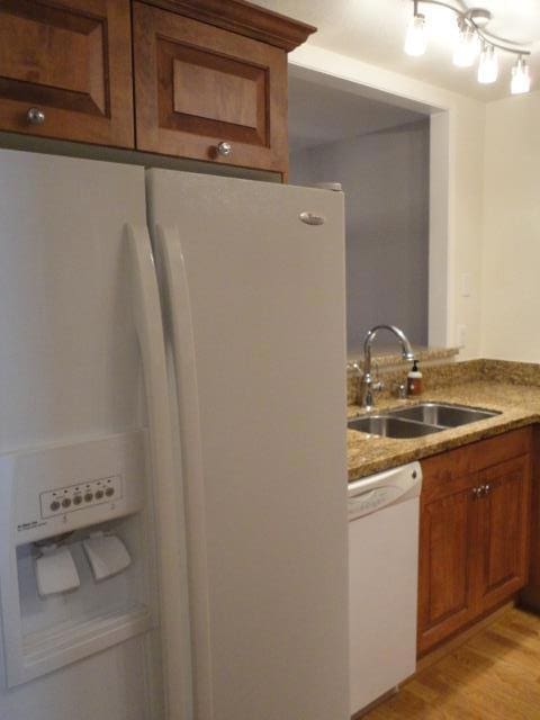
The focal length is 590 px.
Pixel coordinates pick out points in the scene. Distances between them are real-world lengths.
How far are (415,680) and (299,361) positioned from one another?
1518 mm

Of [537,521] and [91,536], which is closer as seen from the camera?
[91,536]

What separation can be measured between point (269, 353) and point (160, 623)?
55 cm

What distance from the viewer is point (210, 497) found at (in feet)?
3.72

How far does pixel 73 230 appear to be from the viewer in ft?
3.08

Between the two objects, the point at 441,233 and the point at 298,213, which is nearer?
the point at 298,213

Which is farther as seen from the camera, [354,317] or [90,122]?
[354,317]

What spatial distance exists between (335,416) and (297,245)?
0.40 m

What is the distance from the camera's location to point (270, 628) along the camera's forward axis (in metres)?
1.27

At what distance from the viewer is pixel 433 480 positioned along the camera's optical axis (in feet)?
6.56

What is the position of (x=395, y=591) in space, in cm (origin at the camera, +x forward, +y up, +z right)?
(188, -74, 40)

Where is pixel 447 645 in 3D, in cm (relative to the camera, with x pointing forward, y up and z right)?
(226, -110, 68)

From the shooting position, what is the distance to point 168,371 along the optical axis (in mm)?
1036

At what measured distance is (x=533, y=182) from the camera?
2867 mm

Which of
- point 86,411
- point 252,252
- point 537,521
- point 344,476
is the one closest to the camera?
point 86,411

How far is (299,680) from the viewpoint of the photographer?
4.41ft

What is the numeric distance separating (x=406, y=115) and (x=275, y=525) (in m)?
2.84

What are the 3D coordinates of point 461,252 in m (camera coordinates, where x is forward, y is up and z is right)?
(3.00, 0.55, 0.98)

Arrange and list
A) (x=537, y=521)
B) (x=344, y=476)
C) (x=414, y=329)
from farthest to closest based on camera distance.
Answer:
(x=414, y=329), (x=537, y=521), (x=344, y=476)

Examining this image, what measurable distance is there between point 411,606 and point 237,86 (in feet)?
5.45

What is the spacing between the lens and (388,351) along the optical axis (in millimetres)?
3006

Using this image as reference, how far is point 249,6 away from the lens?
1224mm

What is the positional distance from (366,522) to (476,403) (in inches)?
41.8
